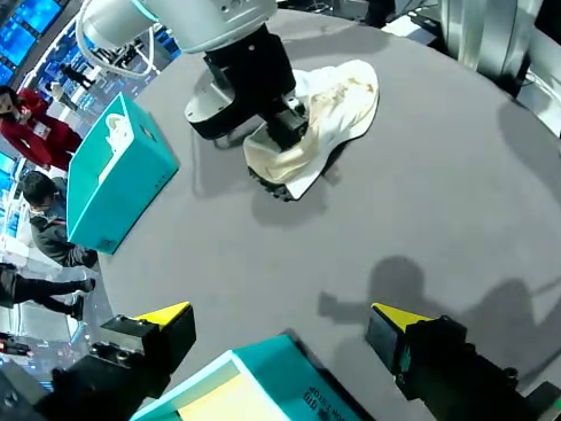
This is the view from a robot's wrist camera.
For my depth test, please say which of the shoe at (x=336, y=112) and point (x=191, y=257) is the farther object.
Point (x=191, y=257)

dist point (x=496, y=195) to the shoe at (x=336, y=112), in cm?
27.5 centimeters

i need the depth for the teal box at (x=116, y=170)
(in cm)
39.9 centimeters

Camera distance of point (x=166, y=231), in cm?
46.0 centimeters

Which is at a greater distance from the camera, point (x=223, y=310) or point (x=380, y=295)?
Point (x=223, y=310)

